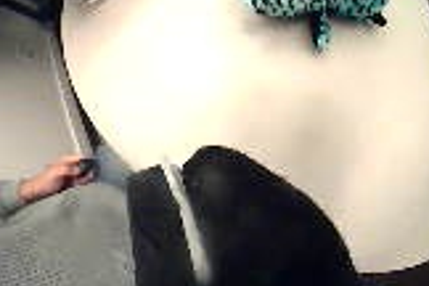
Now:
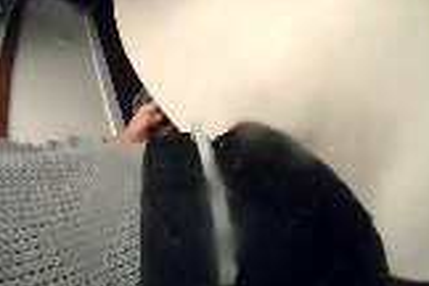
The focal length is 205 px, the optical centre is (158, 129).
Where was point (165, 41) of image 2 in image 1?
[101, 70]
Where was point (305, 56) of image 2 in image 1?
[202, 83]
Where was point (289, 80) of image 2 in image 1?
[189, 103]
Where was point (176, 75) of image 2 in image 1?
[109, 101]
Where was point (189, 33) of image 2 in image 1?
[119, 64]
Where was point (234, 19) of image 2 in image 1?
[151, 53]
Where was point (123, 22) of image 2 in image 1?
[69, 55]
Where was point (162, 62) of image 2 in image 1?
[99, 89]
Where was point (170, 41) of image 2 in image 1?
[105, 71]
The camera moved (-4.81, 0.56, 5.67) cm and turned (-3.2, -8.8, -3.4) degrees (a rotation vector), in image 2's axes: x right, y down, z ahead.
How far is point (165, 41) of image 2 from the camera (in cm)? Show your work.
Same point in image 1: (101, 70)
Lens distortion: too large to triangulate
Estimated depth ≈ 28.7 cm
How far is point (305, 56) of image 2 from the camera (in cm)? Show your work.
Same point in image 1: (202, 83)
Lens distortion: too large to triangulate
Estimated depth ≈ 15.7 cm
